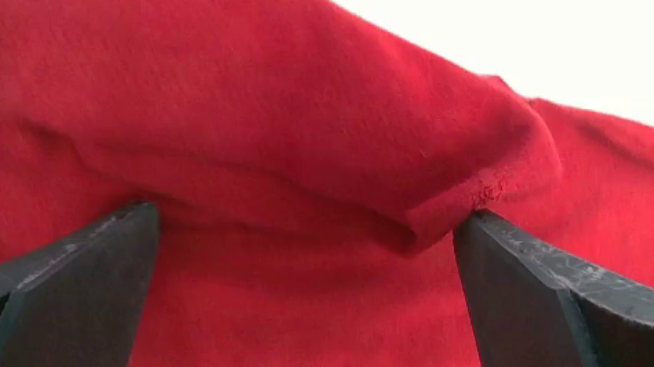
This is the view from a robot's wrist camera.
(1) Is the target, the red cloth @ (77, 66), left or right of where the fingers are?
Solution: Hmm, left.
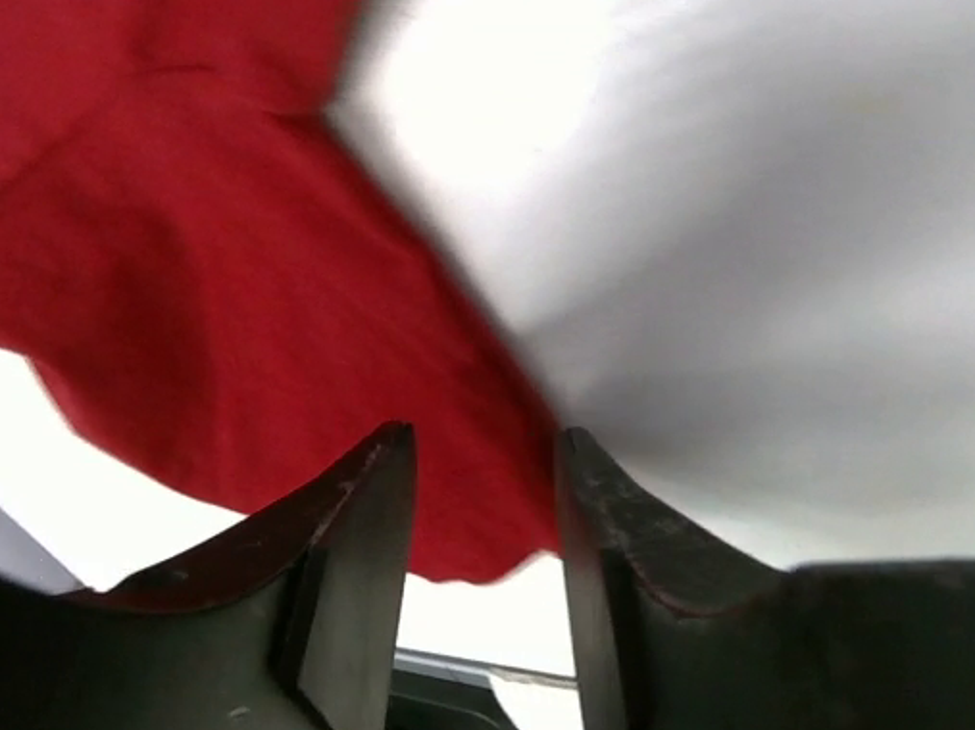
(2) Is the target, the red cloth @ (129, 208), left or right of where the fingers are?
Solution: Hmm, left.
